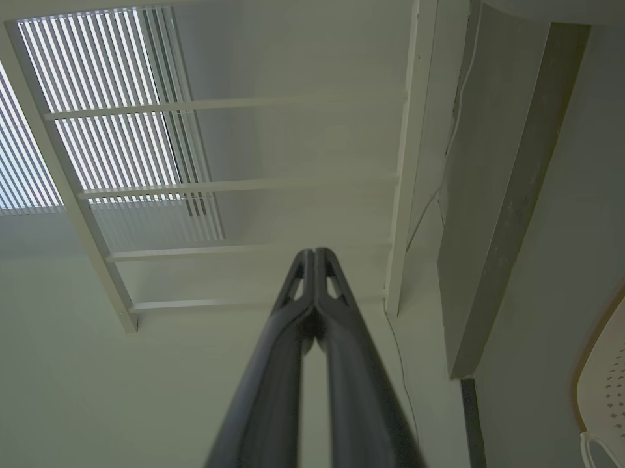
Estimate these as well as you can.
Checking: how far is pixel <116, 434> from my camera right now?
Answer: 91.6 centimetres
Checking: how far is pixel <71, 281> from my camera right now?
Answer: 105.6 centimetres
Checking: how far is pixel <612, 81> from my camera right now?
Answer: 47.5 centimetres
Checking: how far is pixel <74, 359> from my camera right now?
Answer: 98.2 centimetres
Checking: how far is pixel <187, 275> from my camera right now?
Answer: 102.9 centimetres
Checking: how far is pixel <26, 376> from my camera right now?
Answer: 96.4 centimetres
